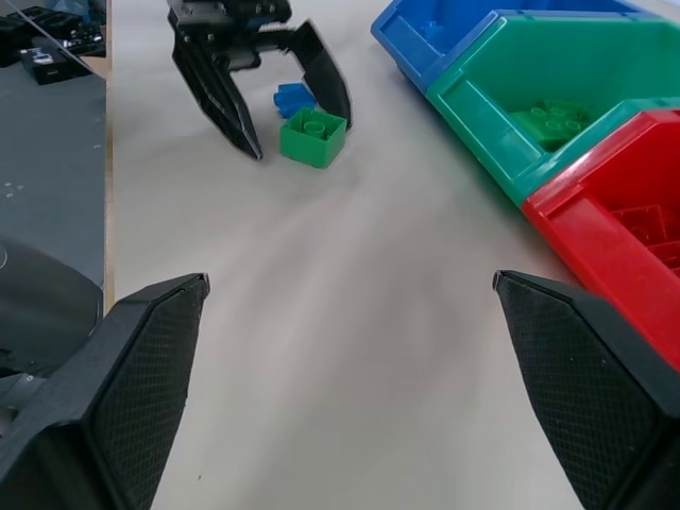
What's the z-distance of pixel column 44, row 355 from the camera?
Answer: 37.5 cm.
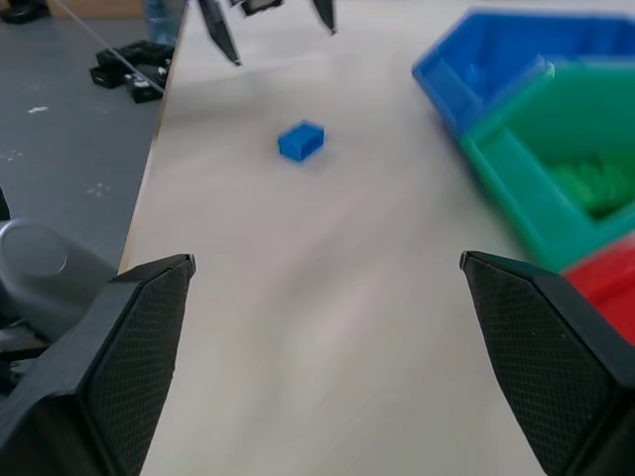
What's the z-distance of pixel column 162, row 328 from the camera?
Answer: 8.0 cm.
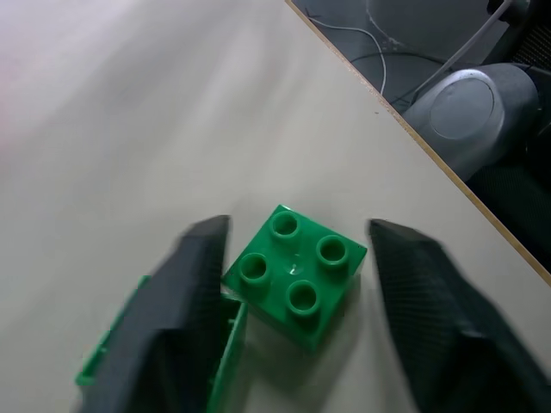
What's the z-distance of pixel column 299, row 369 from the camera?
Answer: 9.4 cm.
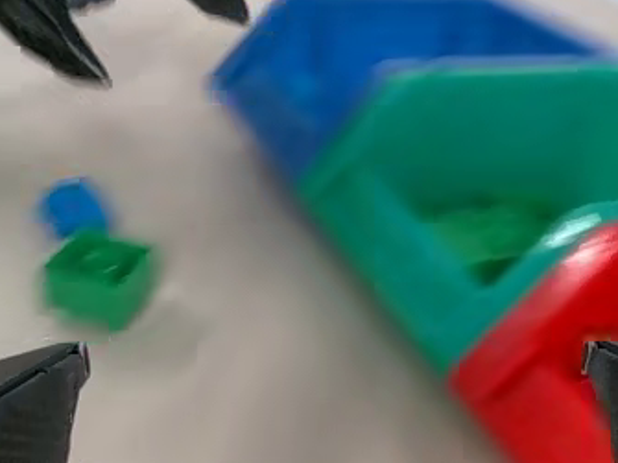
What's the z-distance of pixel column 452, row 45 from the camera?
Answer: 44.6 cm.
